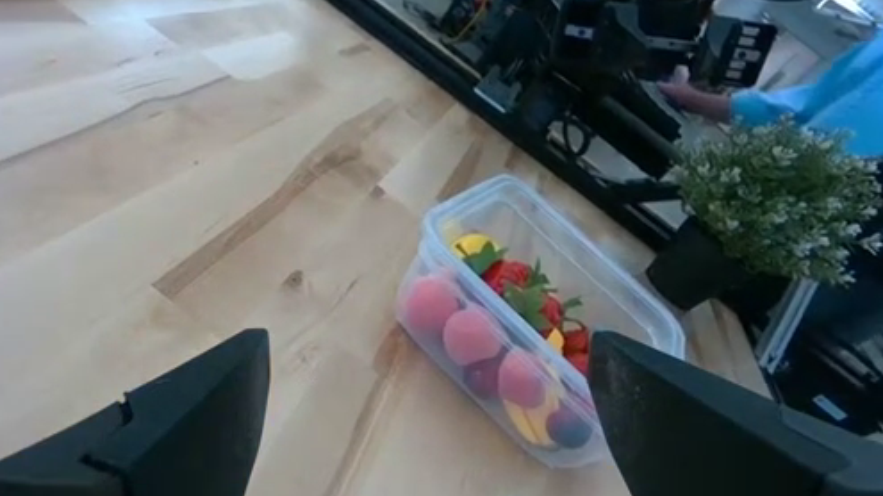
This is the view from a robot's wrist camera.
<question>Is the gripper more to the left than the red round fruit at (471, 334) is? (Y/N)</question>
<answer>Y.</answer>
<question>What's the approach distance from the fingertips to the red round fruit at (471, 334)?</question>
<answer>19.9 cm.</answer>
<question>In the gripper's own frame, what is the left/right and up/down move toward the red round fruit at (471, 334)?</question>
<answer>4.2 cm to the right, then 10.2 cm down.</answer>
